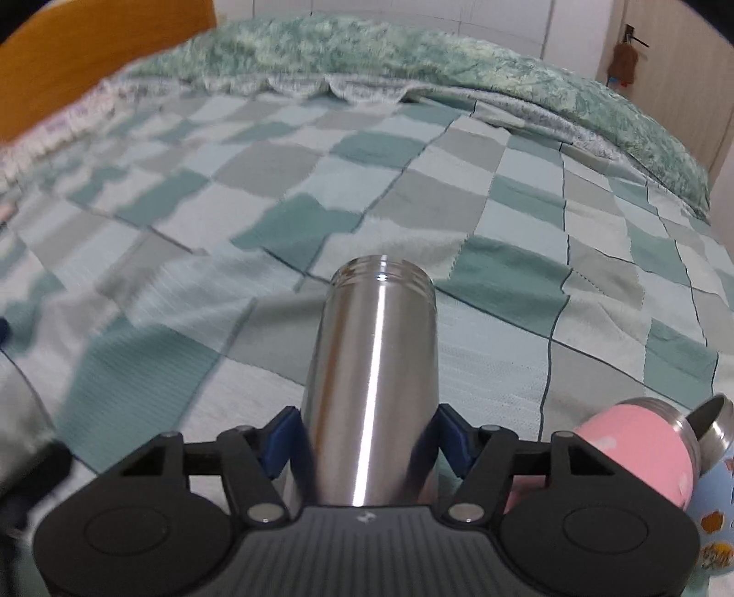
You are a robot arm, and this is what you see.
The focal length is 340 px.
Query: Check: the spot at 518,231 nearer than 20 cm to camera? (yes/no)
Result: No
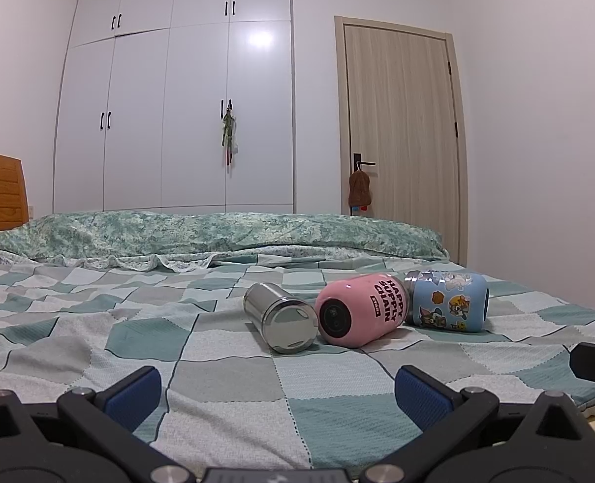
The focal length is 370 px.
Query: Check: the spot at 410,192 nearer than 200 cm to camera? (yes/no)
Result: No
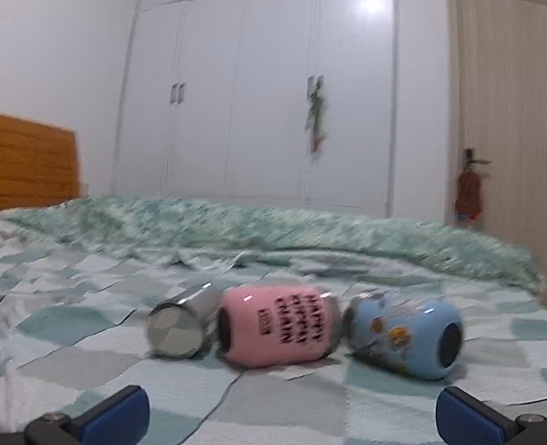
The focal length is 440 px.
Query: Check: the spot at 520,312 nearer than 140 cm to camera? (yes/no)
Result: Yes
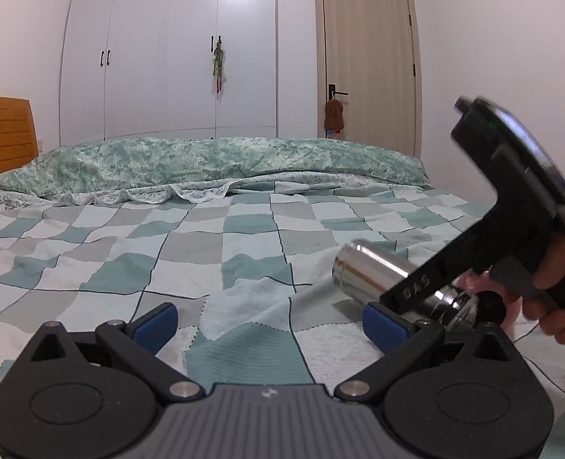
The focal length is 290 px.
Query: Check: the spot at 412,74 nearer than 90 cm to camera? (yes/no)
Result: No
